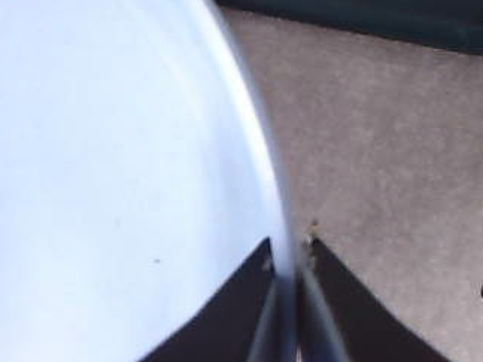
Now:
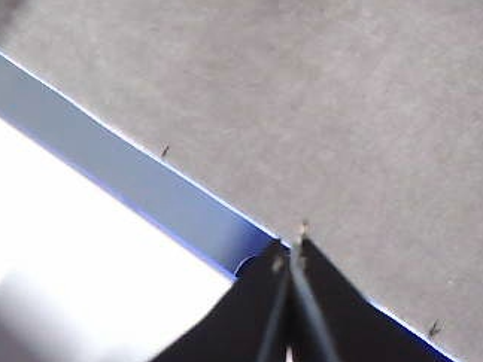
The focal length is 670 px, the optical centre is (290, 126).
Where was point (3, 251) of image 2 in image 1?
out of view
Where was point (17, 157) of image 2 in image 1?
out of view
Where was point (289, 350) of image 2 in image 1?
on the gripper
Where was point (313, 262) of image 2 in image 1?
on the gripper
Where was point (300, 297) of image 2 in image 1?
on the gripper
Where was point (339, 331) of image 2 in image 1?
on the gripper
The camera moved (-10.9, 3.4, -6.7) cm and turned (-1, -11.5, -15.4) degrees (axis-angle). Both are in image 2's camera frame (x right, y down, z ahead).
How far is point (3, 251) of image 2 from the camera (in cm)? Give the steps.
In image 1: out of view, so can't triangulate
Estimated depth ≈ 50.9 cm
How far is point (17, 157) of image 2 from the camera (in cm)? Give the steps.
In image 1: out of view, so can't triangulate
Estimated depth ≈ 53.5 cm
